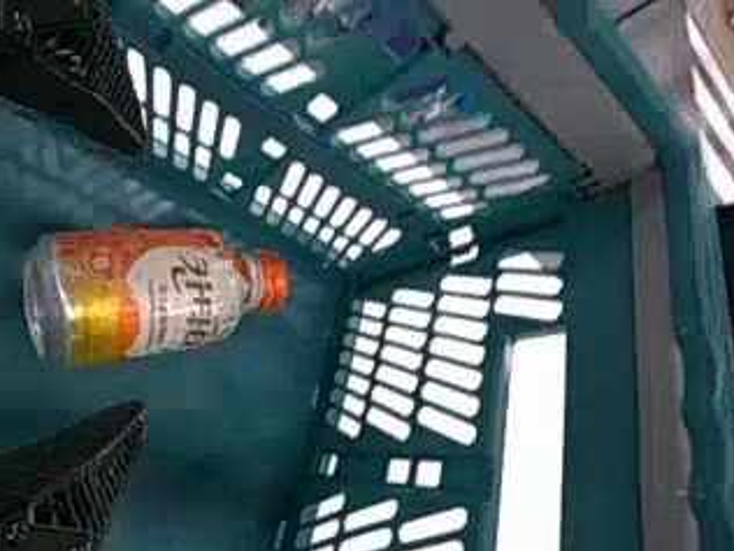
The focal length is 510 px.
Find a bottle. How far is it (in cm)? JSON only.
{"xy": [135, 294], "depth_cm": 23.1}
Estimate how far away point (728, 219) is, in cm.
196.4
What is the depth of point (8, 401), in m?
0.25
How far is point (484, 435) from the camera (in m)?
0.24
